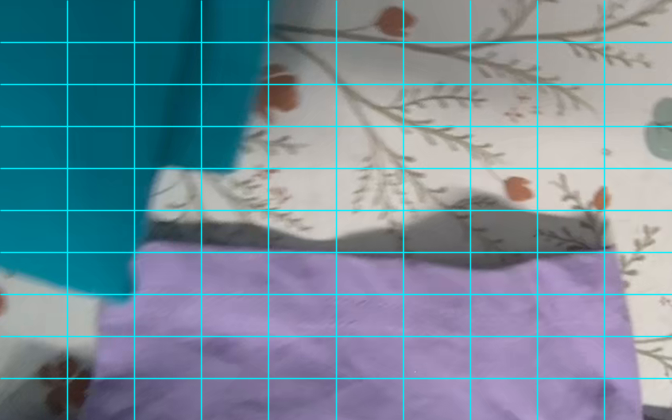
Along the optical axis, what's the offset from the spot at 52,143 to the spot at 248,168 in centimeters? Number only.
5.5
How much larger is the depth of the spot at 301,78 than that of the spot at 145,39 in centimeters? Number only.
4.6
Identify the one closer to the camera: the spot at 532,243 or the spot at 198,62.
spot at 198,62
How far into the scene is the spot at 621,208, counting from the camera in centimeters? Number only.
15.8
